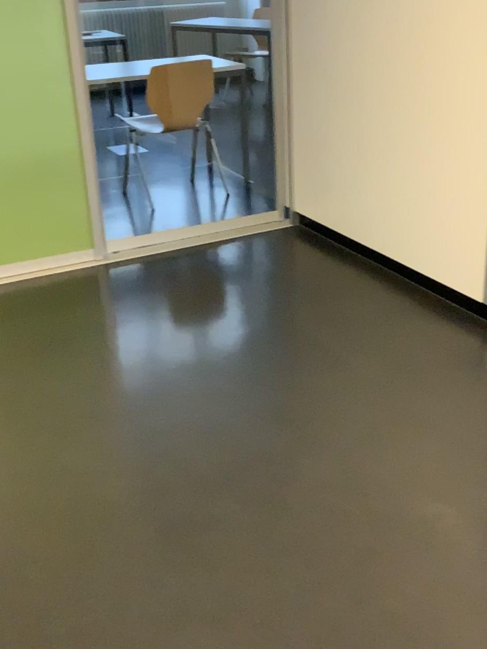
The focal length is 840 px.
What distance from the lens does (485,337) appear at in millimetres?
3169

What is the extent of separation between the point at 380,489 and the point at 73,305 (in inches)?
68.9

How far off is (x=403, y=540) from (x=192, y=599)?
1.82ft

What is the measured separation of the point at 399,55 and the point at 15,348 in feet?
6.36

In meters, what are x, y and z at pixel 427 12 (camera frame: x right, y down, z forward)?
(0.71, -1.22, 3.17)

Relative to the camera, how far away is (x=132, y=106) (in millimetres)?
4947

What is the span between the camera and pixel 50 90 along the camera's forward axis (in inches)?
147

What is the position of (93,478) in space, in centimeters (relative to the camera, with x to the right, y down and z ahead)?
(-43, 44, 246)

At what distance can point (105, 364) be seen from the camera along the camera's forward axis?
311 centimetres

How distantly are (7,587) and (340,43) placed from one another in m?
2.75

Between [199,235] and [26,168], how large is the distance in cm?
93

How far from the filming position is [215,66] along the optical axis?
4.82 meters

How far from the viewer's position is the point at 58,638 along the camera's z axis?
1.91 m

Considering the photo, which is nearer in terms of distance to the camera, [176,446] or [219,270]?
[176,446]

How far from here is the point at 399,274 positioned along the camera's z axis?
3.76m

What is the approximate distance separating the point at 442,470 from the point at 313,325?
41.7 inches

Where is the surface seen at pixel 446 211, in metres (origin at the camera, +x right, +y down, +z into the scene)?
(0.82, -0.46, 3.34)

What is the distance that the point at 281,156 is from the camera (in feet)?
14.3

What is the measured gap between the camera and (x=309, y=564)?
2.09 meters
